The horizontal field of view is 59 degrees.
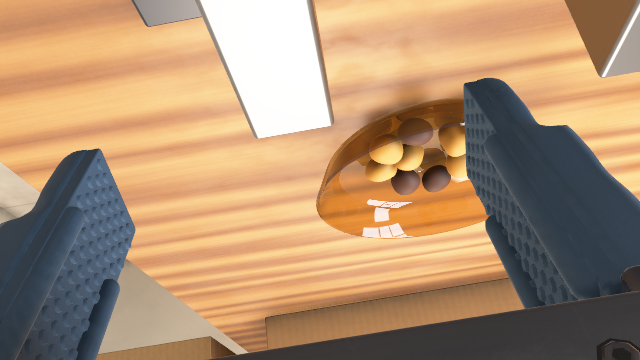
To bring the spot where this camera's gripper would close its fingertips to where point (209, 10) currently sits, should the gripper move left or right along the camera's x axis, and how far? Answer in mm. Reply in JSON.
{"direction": "left", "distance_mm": 21}

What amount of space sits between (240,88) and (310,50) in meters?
0.027

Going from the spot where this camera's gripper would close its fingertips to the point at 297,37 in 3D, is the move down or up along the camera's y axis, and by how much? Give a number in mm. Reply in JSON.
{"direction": "up", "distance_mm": 35}

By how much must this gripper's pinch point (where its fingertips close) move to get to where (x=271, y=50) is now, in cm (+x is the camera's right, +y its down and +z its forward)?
(-0.6, -3.2, 1.1)

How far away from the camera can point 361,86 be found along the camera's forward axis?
368mm

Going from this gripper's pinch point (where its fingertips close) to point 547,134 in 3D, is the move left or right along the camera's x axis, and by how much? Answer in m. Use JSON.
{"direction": "right", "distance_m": 0.054}

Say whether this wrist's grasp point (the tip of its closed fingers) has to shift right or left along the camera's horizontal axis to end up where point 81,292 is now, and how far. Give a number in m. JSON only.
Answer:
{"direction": "left", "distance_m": 0.044}

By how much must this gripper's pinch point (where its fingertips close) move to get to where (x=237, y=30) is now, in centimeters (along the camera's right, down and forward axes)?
(-1.4, -3.6, 0.2)

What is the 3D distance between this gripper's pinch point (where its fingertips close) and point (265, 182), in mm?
317

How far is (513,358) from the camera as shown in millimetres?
61

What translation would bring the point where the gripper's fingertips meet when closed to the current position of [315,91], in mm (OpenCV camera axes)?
(7, -24, 31)

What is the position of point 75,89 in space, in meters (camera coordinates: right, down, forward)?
(-0.145, -0.054, 0.335)

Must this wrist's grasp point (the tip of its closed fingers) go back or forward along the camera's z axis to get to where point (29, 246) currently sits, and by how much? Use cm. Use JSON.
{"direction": "back", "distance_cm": 3.9}

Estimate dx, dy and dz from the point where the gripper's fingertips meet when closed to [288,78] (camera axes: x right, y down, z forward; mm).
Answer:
(-2, -26, 23)

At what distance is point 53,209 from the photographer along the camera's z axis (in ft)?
0.409

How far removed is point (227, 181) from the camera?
45.8 cm

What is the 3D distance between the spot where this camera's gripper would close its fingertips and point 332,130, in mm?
260

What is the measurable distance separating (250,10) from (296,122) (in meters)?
0.056

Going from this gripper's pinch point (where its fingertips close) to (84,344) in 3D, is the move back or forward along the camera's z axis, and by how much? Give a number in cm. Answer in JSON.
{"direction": "back", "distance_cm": 3.3}

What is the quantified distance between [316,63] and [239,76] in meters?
0.024
